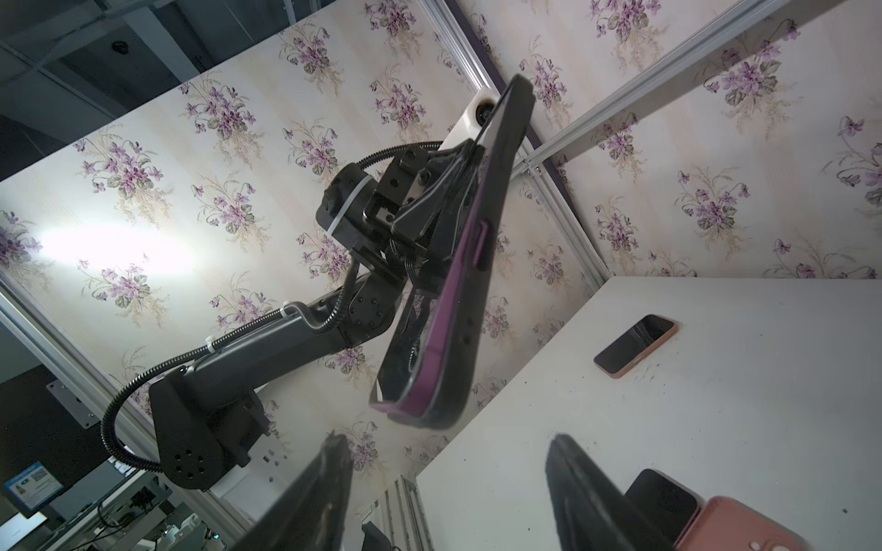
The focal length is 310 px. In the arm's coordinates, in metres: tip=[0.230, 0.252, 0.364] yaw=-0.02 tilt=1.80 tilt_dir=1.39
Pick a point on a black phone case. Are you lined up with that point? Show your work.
Black phone case: pixel (453, 398)
Spot straight below the gripper: (443, 449)
Error right in the picture ≈ 0.012 m
Error up in the picture ≈ -0.002 m
Picture right, in the arm's axes = (cos(yaw), sin(yaw)) = (cos(-0.02), sin(-0.02)) = (1.000, -0.020)
Picture up, in the arm's axes = (-sin(yaw), cos(yaw)) = (0.020, 1.000)
Move = error right * picture right + error up * picture up = 0.012 * (1.000, -0.020) + (-0.002) * (0.020, 1.000) = (0.012, -0.002) m
New position = tip + move = (0.230, 0.252) + (0.012, -0.002) = (0.242, 0.250) m
Distance to move = sqrt(0.012^2 + (-0.002)^2) = 0.012 m
Lined up (within 0.02 m)? 0.012 < 0.02, so yes
